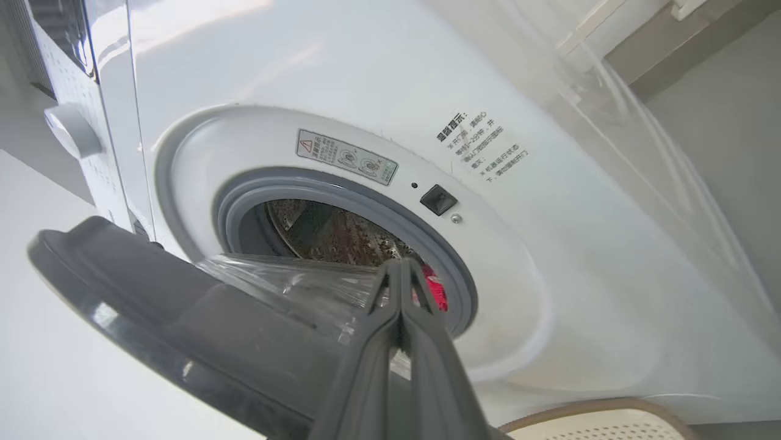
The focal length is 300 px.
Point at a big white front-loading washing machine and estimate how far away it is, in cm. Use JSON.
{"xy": [366, 73], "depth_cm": 16.5}
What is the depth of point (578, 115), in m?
0.180
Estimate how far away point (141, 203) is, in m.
0.360
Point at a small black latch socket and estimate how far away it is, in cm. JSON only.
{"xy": [439, 200], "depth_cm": 23.7}
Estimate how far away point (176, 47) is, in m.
0.189
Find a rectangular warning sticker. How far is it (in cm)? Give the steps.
Position in the image: (347, 156)
Endpoints: (298, 140), (394, 174)
Size in pixels = sqrt((394 - 298)**2 + (174 - 140)**2) = 102 px
Physical size ~ 8.1 cm
Depth = focal length * physical size / size in pixels = 300 * 8.1 / 102 = 23.8 cm
